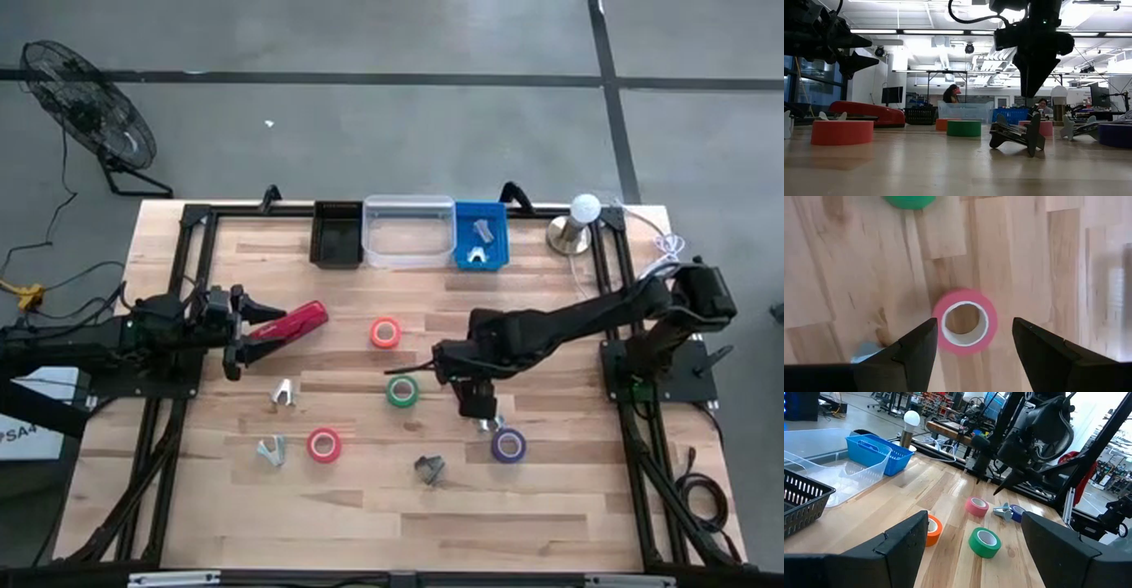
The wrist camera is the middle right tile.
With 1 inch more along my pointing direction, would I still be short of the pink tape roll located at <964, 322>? Yes.
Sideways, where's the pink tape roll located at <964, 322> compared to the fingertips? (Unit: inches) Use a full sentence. The lateral shift required before the jaws line up with the pink tape roll located at <964, 322> is 0.3 inches to the left.
